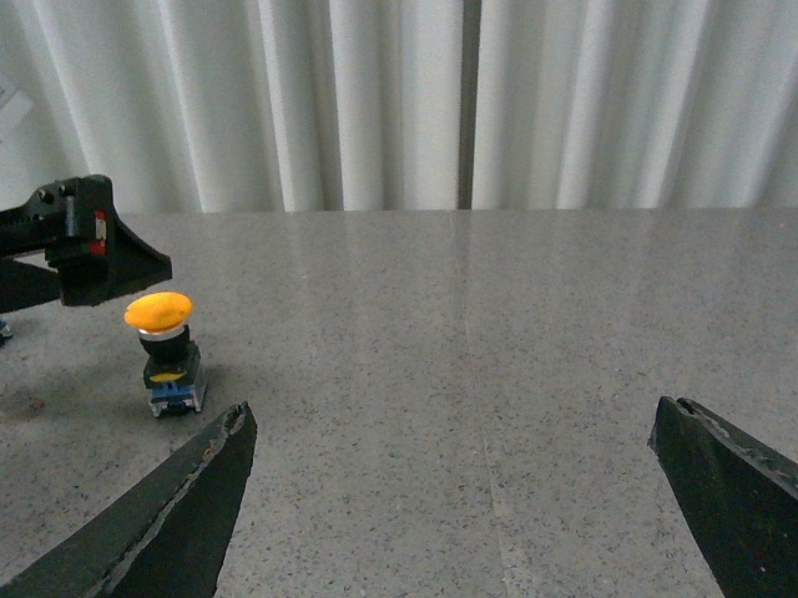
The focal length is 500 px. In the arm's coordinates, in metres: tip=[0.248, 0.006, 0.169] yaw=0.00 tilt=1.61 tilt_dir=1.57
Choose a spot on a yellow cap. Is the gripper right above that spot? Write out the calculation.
Yellow cap: at (156, 312)
Where the gripper would land: below the picture
Gap right in the picture ≈ -0.159 m
Gap up in the picture ≈ 0.186 m
Picture right, in the arm's axes = (cos(yaw), sin(yaw)) = (cos(0.00), sin(0.00)) = (1.000, 0.000)
Picture up, in the arm's axes = (-sin(yaw), cos(yaw)) = (0.000, 1.000)
Move = gap right × picture right + gap up × picture up = -0.159 × (1.000, 0.000) + 0.186 × (0.000, 1.000) = (-0.159, 0.186) m
Goal = tip + move = (0.248, 0.006) + (-0.159, 0.186) = (0.089, 0.192) m
Length of the move = √((-0.159)² + 0.186²) = 0.245 m
Lined up (within 0.02 m)? 0.245 ≥ 0.02, so no
